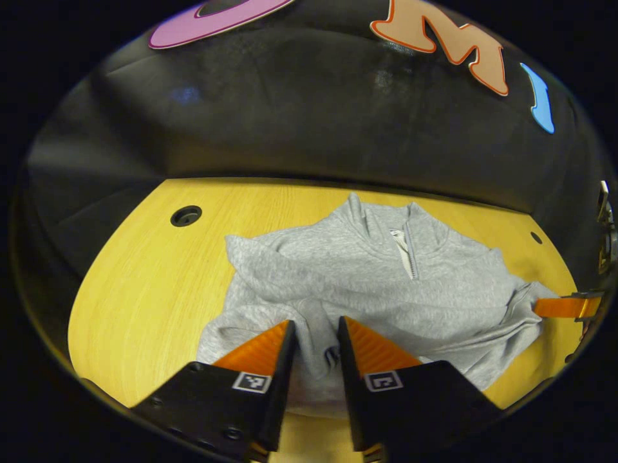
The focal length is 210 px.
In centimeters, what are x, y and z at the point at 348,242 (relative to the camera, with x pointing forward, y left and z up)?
(24.4, -4.8, -1.5)

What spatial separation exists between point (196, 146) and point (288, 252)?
0.943 ft

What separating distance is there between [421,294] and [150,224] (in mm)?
385

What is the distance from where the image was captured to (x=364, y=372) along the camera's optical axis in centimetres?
6.9

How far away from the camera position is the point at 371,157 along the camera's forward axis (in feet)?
1.039

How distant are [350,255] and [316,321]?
0.366 ft

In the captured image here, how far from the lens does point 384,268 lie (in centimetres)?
21.3

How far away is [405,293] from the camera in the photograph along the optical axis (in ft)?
0.604

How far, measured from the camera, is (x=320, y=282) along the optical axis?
177mm

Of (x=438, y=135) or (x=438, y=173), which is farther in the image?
(x=438, y=173)

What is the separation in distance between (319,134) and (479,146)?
31.1 cm

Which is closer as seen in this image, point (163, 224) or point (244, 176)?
point (163, 224)

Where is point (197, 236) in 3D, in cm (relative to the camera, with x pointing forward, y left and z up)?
(24.2, 14.6, -0.7)

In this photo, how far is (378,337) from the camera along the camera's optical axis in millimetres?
102

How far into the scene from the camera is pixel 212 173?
1.182 ft

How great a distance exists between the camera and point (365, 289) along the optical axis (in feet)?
0.599

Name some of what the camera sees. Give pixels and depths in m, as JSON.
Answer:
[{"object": "yellow table", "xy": [155, 289], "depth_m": 0.174}, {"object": "grey zip-neck sweatshirt", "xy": [367, 283], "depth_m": 0.190}]

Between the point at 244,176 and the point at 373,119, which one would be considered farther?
the point at 244,176
